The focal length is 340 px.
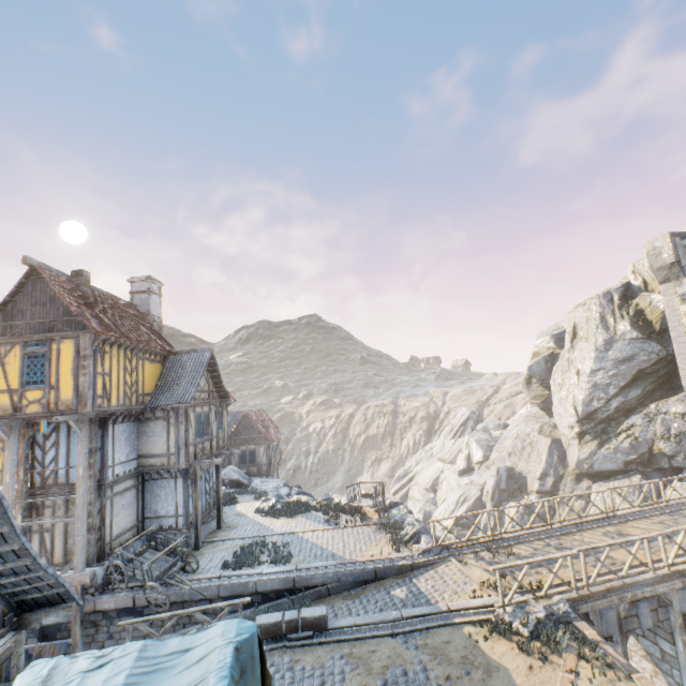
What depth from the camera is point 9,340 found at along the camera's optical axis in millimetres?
13070

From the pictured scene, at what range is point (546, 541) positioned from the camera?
1404cm

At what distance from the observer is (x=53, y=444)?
47.1ft

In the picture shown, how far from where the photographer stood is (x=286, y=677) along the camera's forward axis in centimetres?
845

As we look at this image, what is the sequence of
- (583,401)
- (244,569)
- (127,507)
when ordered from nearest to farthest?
(244,569), (127,507), (583,401)

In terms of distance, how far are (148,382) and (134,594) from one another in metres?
8.83

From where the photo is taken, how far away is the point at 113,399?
14.3 m

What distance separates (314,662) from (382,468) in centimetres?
4757

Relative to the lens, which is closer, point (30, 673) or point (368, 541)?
point (30, 673)

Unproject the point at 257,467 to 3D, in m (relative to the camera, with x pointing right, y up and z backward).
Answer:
(-7.96, -11.66, -32.03)

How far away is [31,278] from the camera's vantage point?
13602 millimetres

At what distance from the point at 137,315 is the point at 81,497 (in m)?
9.76

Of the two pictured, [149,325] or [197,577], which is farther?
[149,325]

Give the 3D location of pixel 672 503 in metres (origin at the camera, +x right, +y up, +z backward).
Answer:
(16.02, -7.79, -16.67)

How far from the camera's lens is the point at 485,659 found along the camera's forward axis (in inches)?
334

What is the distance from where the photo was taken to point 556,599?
1019 centimetres

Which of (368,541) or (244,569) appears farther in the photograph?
(368,541)

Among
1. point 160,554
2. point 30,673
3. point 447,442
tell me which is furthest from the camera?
point 447,442

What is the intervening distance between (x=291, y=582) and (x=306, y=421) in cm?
6029

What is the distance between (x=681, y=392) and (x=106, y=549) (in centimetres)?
3335

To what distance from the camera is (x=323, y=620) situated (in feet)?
32.4

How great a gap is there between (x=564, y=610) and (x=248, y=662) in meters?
9.28

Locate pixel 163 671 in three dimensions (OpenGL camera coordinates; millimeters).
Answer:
(-2595, -4748, -4957)
